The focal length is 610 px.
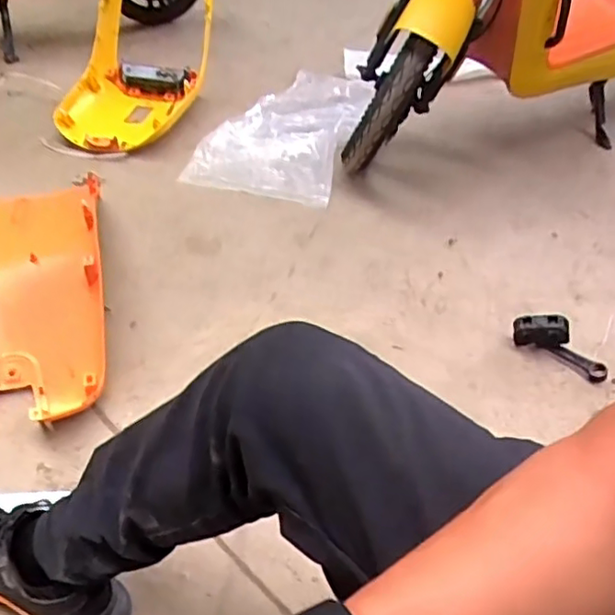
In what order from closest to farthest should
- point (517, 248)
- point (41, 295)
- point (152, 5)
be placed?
point (41, 295) < point (517, 248) < point (152, 5)

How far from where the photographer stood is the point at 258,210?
1.35m

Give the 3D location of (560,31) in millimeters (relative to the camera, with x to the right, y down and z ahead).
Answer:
(551, -601, 1392)

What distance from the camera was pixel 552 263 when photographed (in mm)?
1253

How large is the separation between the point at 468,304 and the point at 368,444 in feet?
2.66

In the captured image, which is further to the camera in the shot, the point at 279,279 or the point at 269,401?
the point at 279,279

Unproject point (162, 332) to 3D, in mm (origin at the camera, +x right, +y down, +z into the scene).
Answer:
(-235, 41, 980)

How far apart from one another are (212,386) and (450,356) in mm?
648

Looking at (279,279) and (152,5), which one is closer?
(279,279)

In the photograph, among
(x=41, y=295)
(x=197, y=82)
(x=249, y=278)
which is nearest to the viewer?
(x=41, y=295)

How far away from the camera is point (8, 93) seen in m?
1.71

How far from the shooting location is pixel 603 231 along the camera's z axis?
1349 mm

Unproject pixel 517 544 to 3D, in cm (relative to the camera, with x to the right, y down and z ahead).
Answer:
(9.7, 11.0, 28.1)

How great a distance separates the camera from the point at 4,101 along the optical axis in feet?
5.50

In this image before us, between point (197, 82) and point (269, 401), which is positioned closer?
point (269, 401)

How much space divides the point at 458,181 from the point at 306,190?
34.5 cm

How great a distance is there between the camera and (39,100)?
172.4 cm

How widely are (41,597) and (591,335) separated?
0.96 metres

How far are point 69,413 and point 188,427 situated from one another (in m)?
0.45

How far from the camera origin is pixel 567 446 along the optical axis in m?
0.32

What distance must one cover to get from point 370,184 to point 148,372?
75.1cm

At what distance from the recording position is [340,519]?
0.38 m

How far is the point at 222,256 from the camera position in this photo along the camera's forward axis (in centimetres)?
117.4
